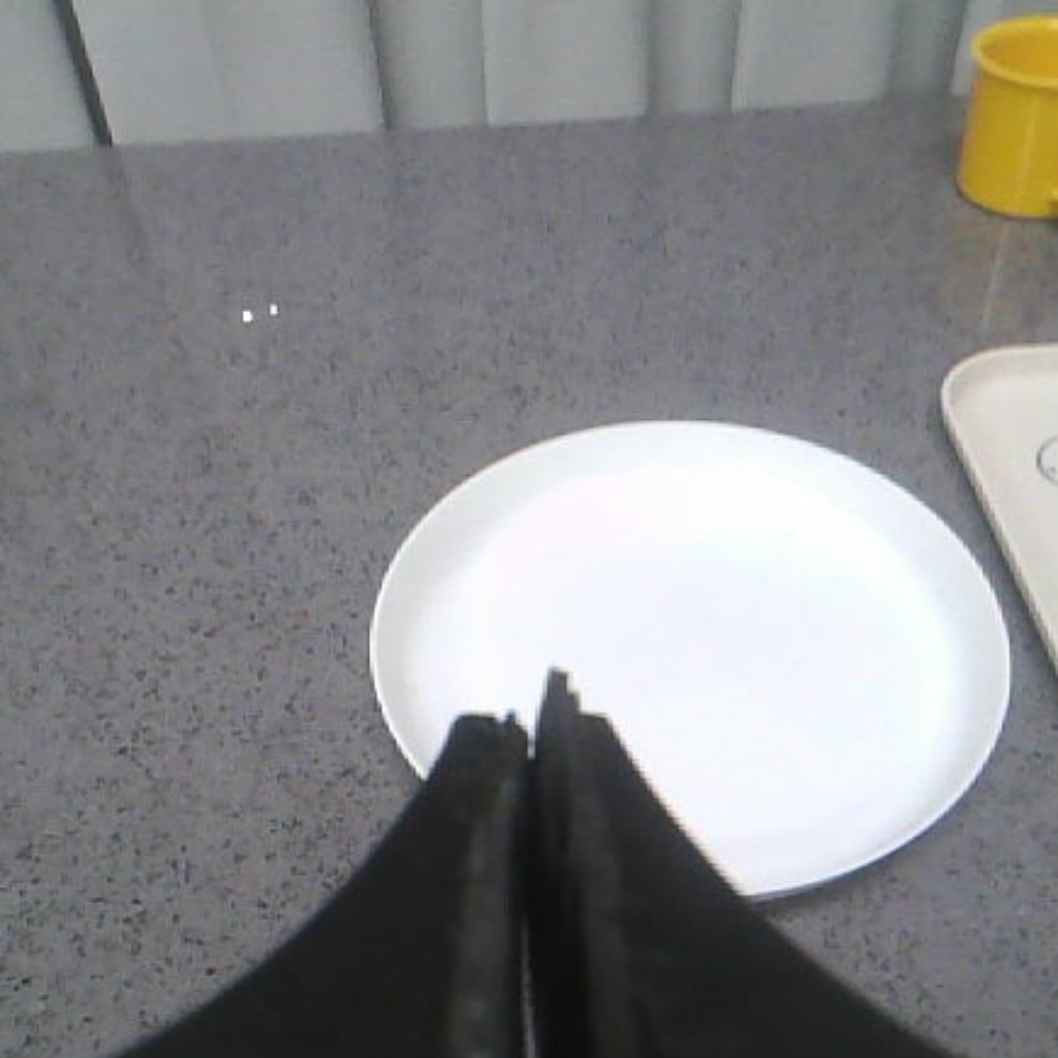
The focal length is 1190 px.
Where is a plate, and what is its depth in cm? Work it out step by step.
Position in the image: (774, 621)
Endpoints: (411, 532), (990, 747)
Size in the image = √((990 − 411)² + (747 − 532)²) = 618 px
Actual size ≈ 18.5 cm
Distance from the camera = focal length × actual size / size in the image = 1190 × 18.5 / 618 = 35.6 cm
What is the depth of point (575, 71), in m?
0.644
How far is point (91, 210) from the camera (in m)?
0.615
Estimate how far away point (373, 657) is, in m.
0.349
